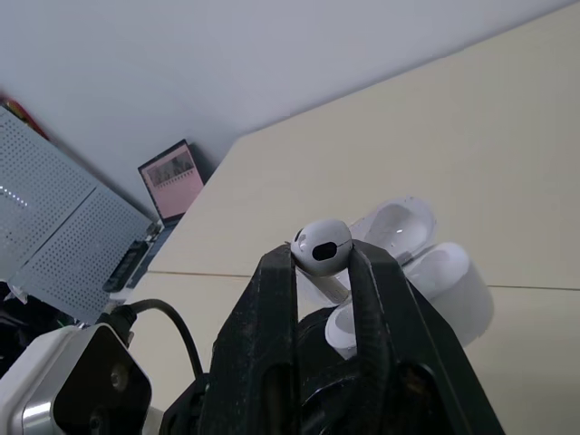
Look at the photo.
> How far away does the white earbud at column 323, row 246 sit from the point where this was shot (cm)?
I'd estimate 9.4 cm.
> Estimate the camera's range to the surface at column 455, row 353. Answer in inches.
2.5 in.
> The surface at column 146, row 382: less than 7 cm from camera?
no
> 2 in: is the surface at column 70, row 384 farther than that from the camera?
yes
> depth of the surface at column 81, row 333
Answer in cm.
The depth is 14.3 cm.
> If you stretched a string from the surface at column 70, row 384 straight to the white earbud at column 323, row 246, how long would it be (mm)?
approx 100 mm
